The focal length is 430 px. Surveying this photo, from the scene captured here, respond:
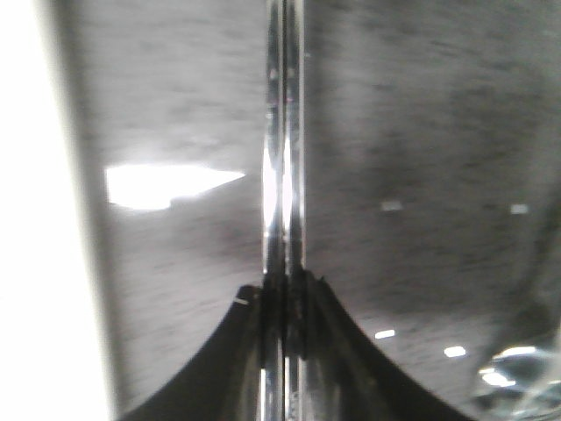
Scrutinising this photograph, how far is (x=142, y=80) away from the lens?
137mm

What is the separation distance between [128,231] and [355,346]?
88 mm

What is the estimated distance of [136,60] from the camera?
0.447ft

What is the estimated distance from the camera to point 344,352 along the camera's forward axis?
0.080 metres

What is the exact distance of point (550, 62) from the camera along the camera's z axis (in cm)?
12.9

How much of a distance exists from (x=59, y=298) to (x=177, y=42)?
92 mm

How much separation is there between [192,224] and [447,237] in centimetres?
8.5

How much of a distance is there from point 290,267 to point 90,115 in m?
0.076

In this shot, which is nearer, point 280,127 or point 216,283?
point 280,127

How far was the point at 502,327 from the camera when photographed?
0.136 metres

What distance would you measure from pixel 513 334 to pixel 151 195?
0.401 ft

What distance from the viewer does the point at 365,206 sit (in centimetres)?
14.4

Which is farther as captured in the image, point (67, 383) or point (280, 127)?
point (67, 383)

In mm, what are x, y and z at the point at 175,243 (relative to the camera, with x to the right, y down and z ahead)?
(-34, 14, 145)

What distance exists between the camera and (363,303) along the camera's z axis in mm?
153

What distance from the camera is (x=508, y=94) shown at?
132 mm

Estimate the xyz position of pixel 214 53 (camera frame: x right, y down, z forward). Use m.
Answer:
(-0.020, -0.046, 0.134)

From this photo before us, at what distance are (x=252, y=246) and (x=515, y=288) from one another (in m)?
0.084

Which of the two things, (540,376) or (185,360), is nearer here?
(540,376)

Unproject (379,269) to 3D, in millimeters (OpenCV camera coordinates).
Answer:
(35, 24, 149)

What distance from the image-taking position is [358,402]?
65 mm
